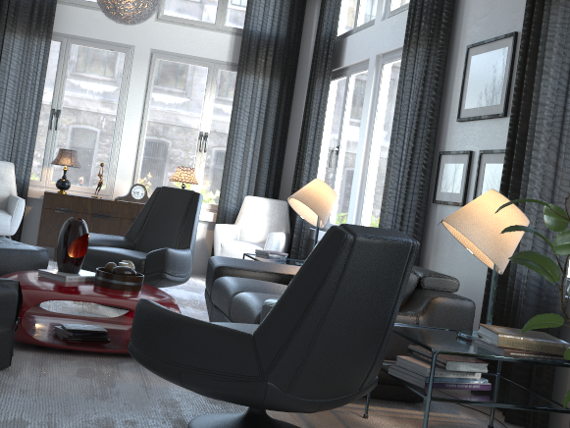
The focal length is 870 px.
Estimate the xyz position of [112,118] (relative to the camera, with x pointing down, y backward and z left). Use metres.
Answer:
(-0.91, -8.21, 1.65)

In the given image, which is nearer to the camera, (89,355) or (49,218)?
(89,355)

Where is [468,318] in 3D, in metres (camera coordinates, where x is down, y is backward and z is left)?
(0.46, -3.94, -0.82)

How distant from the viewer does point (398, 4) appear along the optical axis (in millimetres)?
6728

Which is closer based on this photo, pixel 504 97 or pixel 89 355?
pixel 89 355

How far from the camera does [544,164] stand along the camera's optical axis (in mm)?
4010

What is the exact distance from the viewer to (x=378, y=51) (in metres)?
6.87

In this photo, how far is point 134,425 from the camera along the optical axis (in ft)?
10.0

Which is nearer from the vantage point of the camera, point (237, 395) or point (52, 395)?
point (237, 395)

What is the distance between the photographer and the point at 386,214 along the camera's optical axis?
589 cm

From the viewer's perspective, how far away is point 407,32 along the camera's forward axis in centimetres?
600

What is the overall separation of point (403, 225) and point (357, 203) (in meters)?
1.35

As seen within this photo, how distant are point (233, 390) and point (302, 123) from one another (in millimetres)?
5741

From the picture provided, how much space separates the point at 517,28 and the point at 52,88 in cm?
480

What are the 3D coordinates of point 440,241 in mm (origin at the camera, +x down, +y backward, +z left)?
(167, -5324, -944)

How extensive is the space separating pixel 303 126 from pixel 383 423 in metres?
4.97

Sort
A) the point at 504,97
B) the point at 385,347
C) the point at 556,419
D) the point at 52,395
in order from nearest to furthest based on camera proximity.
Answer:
the point at 385,347
the point at 52,395
the point at 556,419
the point at 504,97

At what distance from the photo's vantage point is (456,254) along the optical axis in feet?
16.7

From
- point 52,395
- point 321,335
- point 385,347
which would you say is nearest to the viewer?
point 321,335

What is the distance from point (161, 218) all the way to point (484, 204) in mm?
3091

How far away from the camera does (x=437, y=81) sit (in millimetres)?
5502

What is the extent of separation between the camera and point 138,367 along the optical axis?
3.96 meters

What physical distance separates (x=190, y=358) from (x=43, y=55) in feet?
18.7
